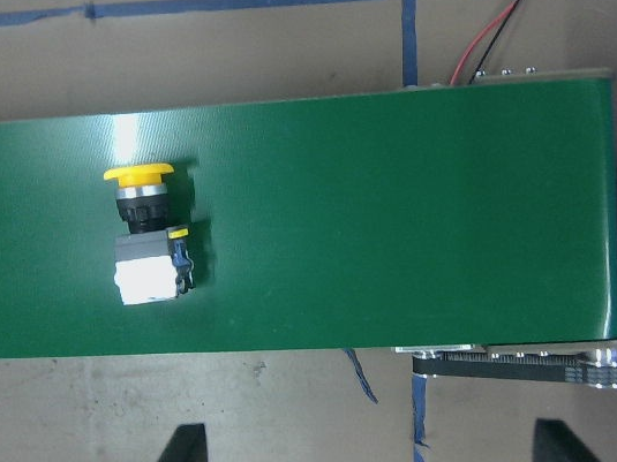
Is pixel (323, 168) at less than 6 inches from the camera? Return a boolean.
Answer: false
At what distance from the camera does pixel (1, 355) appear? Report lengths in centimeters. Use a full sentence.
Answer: The camera is separated from pixel (1, 355) by 34.5 centimeters.
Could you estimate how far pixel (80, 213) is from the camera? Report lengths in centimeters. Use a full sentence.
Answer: The range from the camera to pixel (80, 213) is 33.9 centimeters.
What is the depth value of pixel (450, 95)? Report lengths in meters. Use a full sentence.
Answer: The range from the camera to pixel (450, 95) is 0.309 meters.
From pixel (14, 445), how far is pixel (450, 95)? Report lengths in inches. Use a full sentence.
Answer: The vector from pixel (14, 445) to pixel (450, 95) has a length of 16.4 inches.
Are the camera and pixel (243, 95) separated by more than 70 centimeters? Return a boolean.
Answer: false
